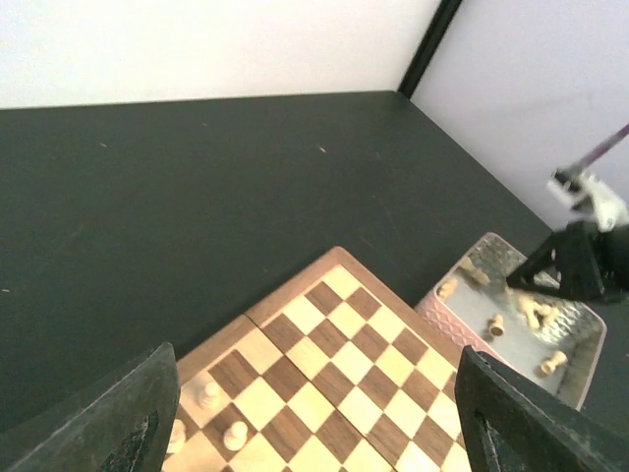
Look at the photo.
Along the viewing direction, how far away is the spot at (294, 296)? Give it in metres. 0.373 metres
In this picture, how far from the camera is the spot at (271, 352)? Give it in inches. 12.9 inches
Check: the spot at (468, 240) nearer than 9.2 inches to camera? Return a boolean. False
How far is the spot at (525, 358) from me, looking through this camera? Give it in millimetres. 437 millimetres
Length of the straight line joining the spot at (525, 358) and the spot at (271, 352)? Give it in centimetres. 30.1 centimetres
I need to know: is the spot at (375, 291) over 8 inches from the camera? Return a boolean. True
